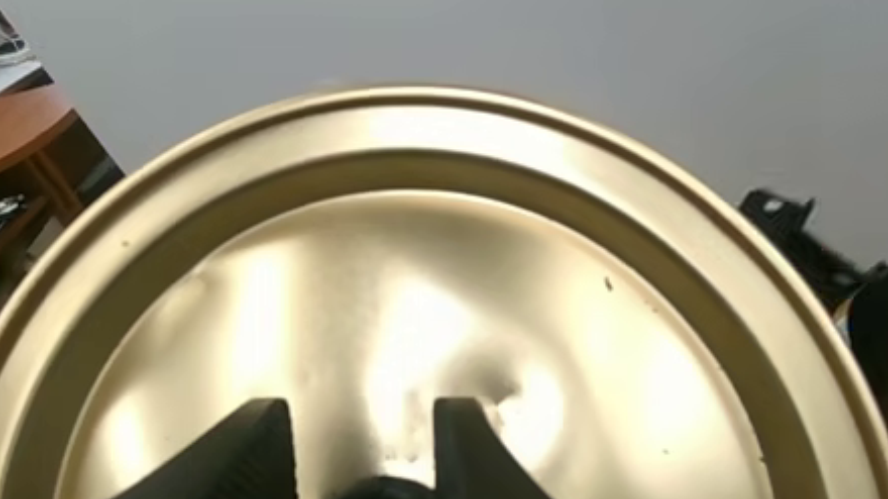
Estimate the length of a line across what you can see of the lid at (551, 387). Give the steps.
True size ≈ 15.4 cm
Edge pixels: (5, 309), (884, 436)
Size in the image = √((884 − 5)² + (436 − 309)²) = 888 px
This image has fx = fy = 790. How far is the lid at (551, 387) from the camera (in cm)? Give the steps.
Depth = focal length × true size / size in the image = 790 × 15.4 / 888 = 13.7 cm
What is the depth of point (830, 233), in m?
0.504
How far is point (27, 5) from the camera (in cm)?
51.5
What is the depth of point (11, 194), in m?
2.404
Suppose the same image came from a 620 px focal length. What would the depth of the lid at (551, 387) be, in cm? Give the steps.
Depth = focal length × true size / size in the image = 620 × 15.4 / 888 = 10.8 cm
